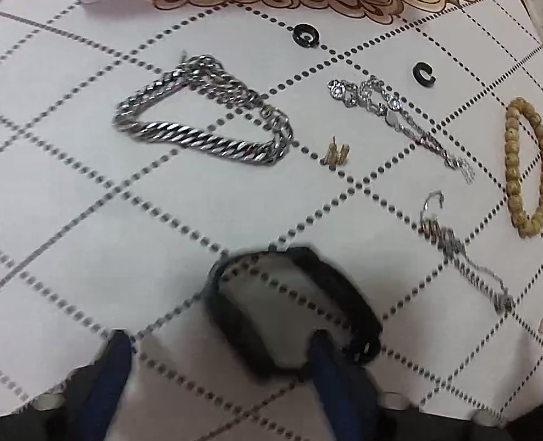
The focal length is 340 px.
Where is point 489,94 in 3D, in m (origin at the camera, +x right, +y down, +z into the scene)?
(0.144, -0.082, 0.173)

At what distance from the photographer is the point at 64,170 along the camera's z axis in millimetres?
129

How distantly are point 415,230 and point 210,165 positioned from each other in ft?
0.329

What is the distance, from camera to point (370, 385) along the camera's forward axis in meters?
0.085

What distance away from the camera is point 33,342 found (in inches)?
4.69

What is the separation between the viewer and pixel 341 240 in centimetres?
14.6

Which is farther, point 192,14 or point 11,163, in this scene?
point 192,14

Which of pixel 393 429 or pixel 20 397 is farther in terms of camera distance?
pixel 20 397

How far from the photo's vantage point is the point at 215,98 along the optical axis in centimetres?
14.3

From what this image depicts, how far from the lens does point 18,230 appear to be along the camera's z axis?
0.404 feet

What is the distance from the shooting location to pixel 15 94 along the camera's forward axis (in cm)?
12.8

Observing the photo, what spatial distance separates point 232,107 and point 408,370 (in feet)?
0.494

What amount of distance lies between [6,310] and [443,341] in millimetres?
218

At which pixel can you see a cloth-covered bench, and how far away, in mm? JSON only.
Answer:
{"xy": [7, 181], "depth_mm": 124}

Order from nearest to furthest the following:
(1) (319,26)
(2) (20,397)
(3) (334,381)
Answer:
(3) (334,381)
(2) (20,397)
(1) (319,26)

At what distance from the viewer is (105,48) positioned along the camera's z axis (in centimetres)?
13.8

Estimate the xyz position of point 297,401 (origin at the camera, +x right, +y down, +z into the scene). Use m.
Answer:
(0.014, 0.081, 0.137)

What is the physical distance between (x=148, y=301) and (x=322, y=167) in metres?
0.095
